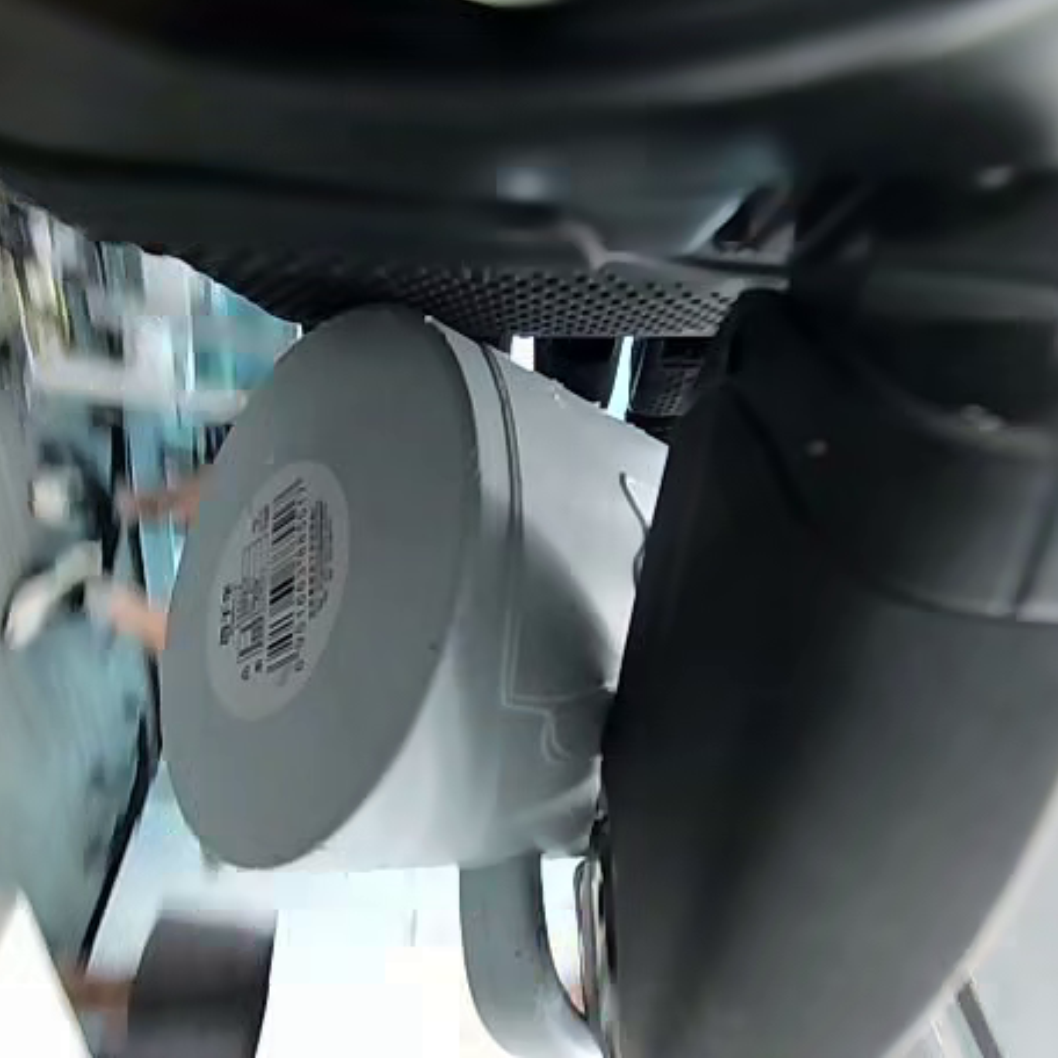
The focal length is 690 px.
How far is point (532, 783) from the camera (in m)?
0.074
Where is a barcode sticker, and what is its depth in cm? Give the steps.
Position in the image: (281, 571)
Edge pixels: (242, 716), (314, 464)
Size in pixels = √((314 - 242)² + (716 - 464)²) = 262 px
Actual size ≈ 3.3 cm
Distance = focal length × actual size / size in pixels = 690 × 3.3 / 262 = 8.7 cm
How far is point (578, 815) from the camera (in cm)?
7.7
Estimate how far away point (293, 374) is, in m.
0.099
